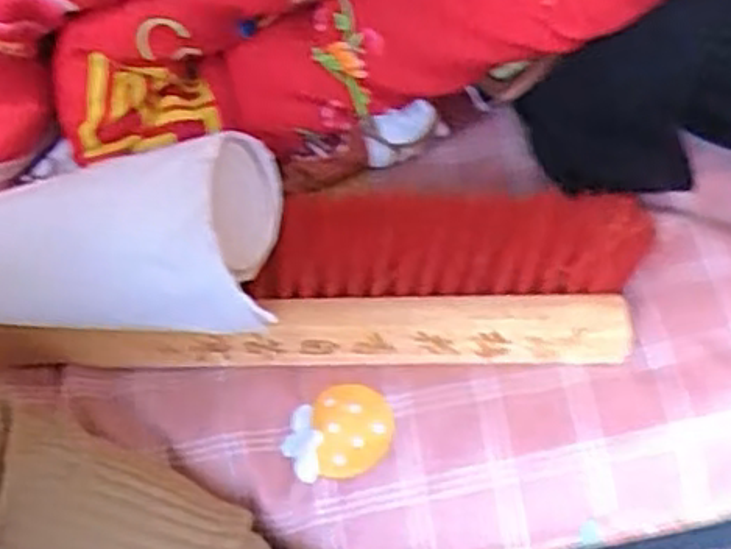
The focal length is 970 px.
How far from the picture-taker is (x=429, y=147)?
21.24 inches

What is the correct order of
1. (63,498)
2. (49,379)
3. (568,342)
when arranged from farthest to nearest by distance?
(49,379)
(568,342)
(63,498)

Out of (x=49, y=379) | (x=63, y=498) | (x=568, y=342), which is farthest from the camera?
(x=49, y=379)

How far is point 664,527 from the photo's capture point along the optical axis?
1.380 feet

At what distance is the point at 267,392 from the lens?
46.9 centimetres

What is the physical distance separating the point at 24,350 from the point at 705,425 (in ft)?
1.03

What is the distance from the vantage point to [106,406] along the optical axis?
46.7 cm

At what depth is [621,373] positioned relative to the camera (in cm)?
43.7

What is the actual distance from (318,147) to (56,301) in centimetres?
16.0

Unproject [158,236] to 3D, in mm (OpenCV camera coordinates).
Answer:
(-84, -16, 400)

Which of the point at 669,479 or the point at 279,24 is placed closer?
the point at 669,479

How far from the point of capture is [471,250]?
471mm

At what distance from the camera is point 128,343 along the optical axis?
1.506 feet

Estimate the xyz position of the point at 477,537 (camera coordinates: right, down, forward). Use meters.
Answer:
(0.049, 0.114, 0.425)

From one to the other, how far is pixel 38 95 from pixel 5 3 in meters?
0.06

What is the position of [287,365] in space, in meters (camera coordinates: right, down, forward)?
(-0.037, 0.043, 0.465)

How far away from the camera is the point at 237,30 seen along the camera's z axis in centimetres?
47.2

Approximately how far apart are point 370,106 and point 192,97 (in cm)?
9.0

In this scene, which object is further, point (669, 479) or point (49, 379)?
point (49, 379)

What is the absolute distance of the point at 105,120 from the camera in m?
0.49

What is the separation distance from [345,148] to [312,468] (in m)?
0.18

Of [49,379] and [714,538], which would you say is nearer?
[714,538]

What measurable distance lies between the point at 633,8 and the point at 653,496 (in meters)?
0.23
